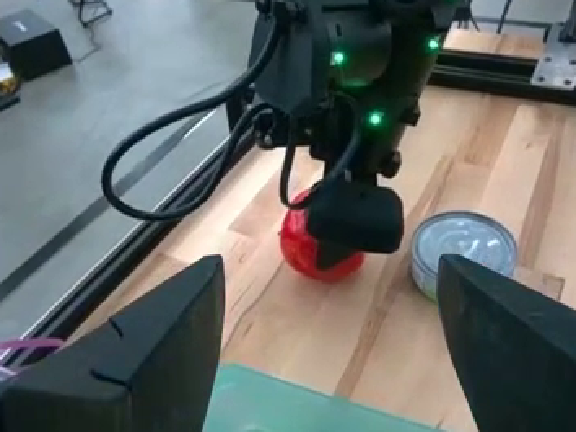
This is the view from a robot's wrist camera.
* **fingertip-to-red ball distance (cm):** 32.9
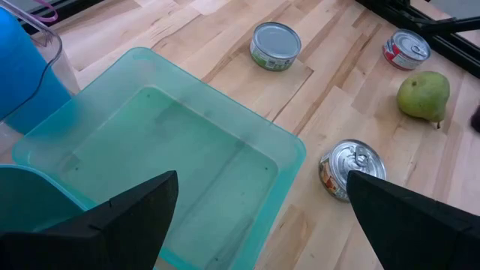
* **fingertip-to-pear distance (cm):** 42.3
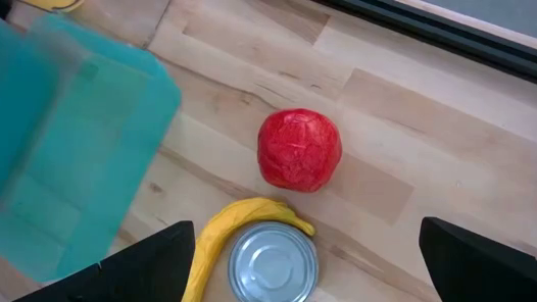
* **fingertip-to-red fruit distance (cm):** 17.4
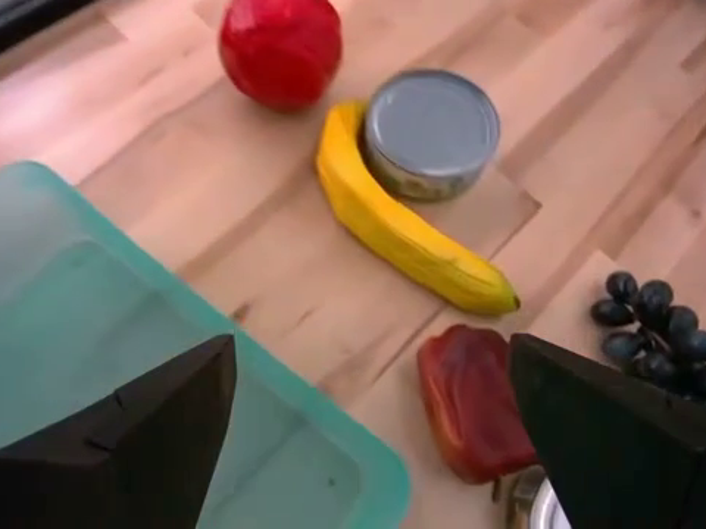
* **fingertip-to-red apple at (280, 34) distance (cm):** 23.3
